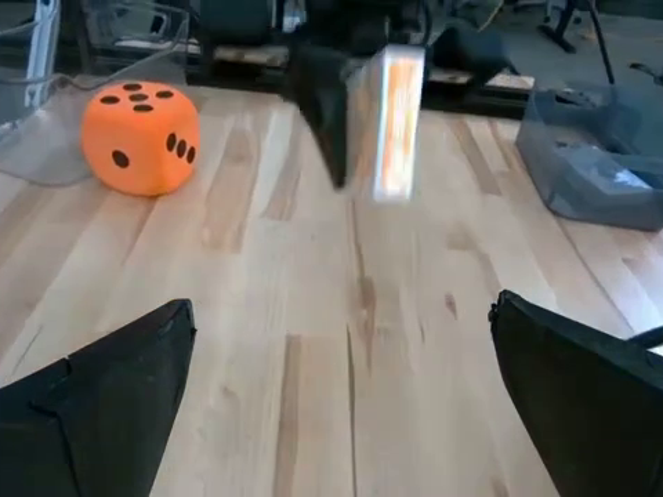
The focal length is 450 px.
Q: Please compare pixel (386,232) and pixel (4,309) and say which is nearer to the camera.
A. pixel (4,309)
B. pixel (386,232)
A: A
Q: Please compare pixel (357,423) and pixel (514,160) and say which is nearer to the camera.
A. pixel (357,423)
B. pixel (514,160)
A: A
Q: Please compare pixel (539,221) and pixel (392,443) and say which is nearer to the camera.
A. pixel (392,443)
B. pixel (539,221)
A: A
